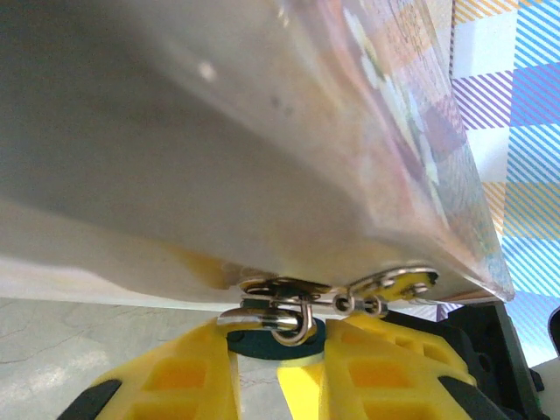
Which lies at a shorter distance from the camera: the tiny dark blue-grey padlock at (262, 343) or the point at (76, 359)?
tiny dark blue-grey padlock at (262, 343)

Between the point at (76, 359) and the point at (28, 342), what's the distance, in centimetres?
2.1

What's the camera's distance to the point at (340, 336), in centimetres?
8.0

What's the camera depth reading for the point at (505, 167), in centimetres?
55.0

